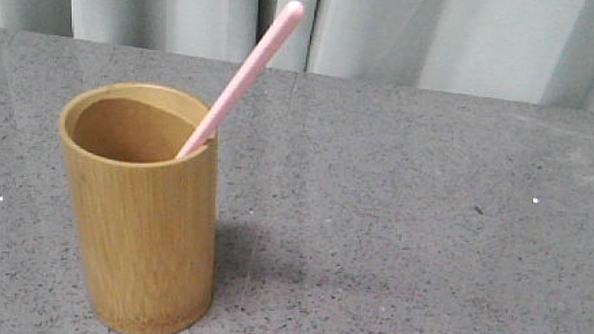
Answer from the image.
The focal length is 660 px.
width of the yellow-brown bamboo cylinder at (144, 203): 7.5 centimetres
